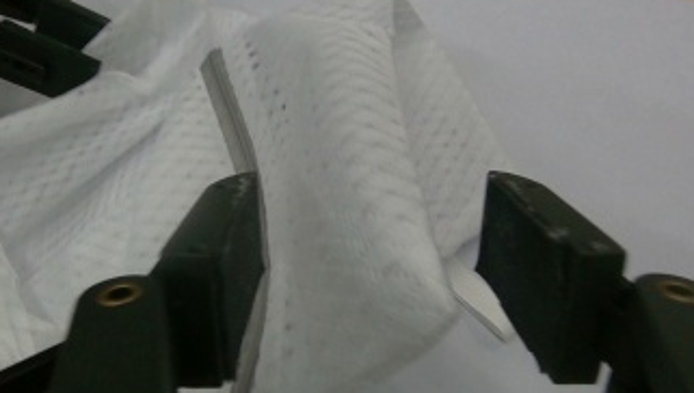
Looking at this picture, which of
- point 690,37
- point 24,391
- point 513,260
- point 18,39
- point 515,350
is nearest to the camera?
point 24,391

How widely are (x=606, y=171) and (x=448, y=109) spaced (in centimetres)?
7.1

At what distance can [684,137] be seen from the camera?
0.650 feet

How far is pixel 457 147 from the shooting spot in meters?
0.205

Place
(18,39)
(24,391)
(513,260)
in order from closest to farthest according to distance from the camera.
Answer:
(24,391) < (513,260) < (18,39)

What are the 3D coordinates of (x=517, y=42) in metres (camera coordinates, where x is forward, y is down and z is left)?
(0.240, -0.079, -0.087)

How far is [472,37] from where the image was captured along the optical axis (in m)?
0.247

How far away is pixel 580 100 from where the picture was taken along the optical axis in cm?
21.6

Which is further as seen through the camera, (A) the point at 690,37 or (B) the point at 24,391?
(A) the point at 690,37

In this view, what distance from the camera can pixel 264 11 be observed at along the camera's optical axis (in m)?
0.287

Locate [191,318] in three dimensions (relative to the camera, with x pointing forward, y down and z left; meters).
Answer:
(0.067, 0.018, 0.022)

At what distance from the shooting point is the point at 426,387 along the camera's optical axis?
0.167m

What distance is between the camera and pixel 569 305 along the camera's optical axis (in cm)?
7.1

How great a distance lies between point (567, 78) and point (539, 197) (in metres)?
0.166

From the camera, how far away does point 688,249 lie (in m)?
0.175

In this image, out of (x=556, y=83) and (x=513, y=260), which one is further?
(x=556, y=83)

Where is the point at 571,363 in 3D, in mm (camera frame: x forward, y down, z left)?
(73, 26, -35)

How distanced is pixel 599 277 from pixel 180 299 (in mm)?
61

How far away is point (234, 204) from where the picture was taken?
0.081 metres

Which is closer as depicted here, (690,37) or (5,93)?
(690,37)

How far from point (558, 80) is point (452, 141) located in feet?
0.212

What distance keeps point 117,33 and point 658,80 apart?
258 mm

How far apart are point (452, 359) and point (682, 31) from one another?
0.194m
